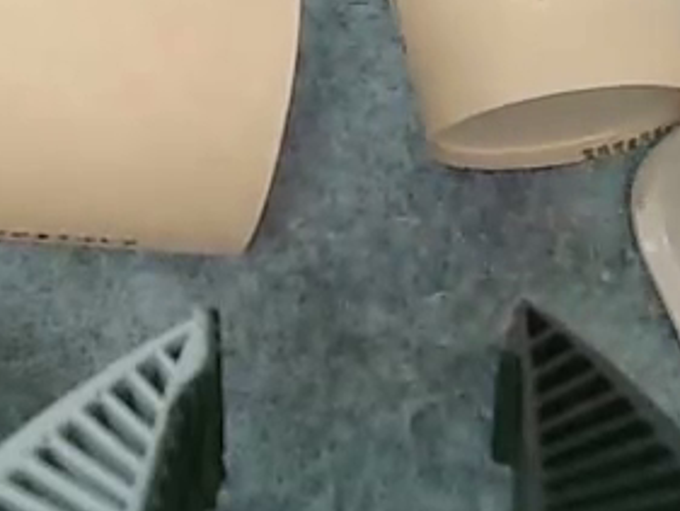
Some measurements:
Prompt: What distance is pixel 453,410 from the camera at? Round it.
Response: Looks like 0.20 m.

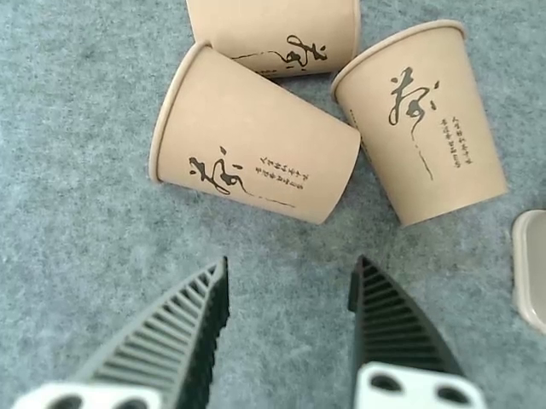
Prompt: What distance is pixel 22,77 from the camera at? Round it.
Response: Looks like 0.22 m.

